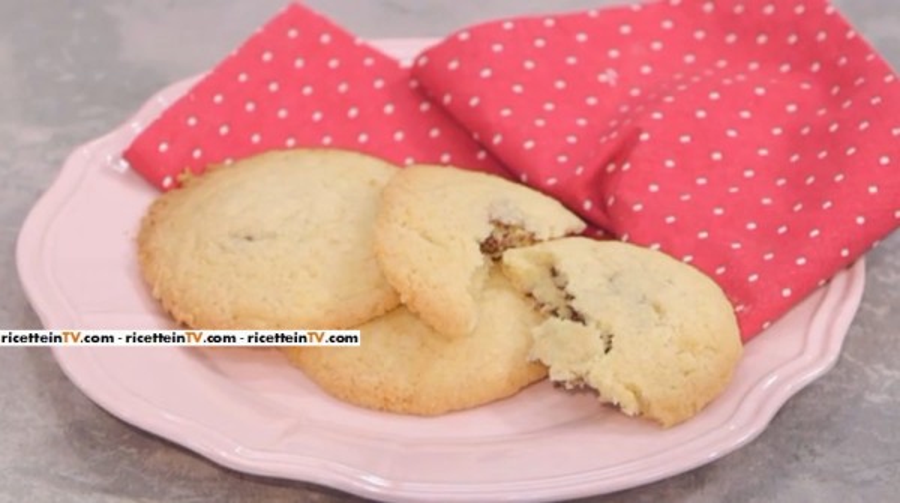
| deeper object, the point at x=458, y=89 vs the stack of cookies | the point at x=458, y=89 |
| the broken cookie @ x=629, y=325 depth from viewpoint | 0.577 meters |
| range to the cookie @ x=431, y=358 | 0.581 meters |
